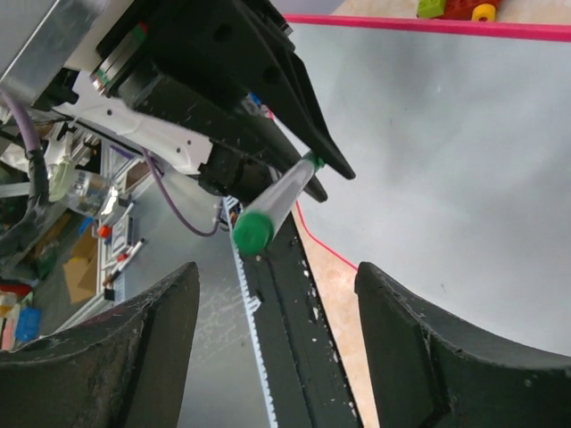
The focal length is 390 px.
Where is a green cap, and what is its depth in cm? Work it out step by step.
Pixel: (253, 227)
Edges: (237, 247), (267, 217)
Apparent size = √((267 - 237)² + (247 - 217)²) = 42 px
True size ≈ 1.2 cm
Distance from the camera = focal length × true size / apparent size = 390 × 1.2 / 42 = 11.1 cm
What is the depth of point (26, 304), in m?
3.37
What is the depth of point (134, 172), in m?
1.05
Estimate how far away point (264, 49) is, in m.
0.15
